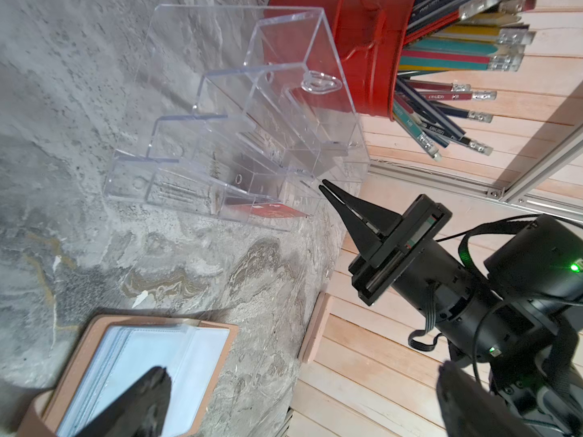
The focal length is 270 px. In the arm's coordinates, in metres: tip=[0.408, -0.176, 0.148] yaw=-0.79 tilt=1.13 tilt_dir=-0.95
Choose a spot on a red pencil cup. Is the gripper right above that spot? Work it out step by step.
Red pencil cup: at (367, 9)
Going straight down, the gripper lands at: (64, 260)
Offset right in the image: about 0.189 m
Offset up in the image: about 0.101 m
Image right, in the arm's axes = (cos(yaw), sin(yaw)) = (cos(-0.79), sin(-0.79)) = (0.704, -0.710)
Image up, in the arm's axes = (-sin(yaw), cos(yaw)) = (0.710, 0.704)
Move = offset right * image right + offset up * image up = 0.189 * (0.704, -0.710) + 0.101 * (0.710, 0.704) = (0.205, -0.063) m
Goal = tip + move = (0.408, -0.176) + (0.205, -0.063) = (0.613, -0.239) m
Distance to move = sqrt(0.205^2 + (-0.063)^2) = 0.214 m
Lined up (within 0.02 m)? 0.214 >= 0.02, so no
